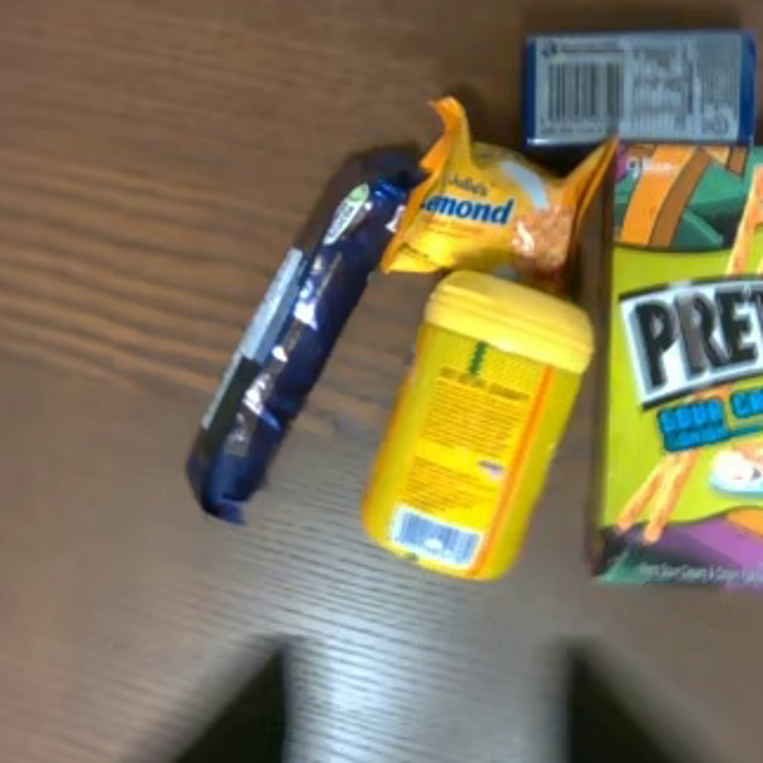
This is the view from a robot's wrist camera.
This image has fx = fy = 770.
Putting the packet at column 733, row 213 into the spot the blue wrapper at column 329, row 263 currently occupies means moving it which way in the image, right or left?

Left.

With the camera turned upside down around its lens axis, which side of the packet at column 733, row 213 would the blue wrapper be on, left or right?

Right.

